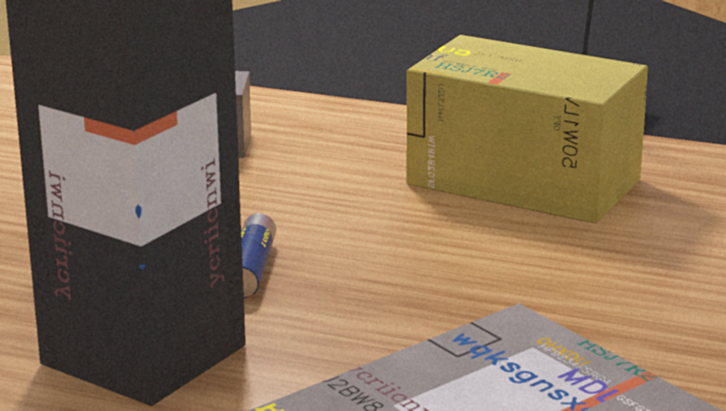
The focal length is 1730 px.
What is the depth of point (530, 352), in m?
0.785
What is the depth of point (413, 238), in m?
0.944
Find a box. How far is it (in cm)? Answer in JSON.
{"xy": [526, 127], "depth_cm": 95.7}
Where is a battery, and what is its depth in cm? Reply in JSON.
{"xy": [256, 249], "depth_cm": 89.3}
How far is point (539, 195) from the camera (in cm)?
96.9
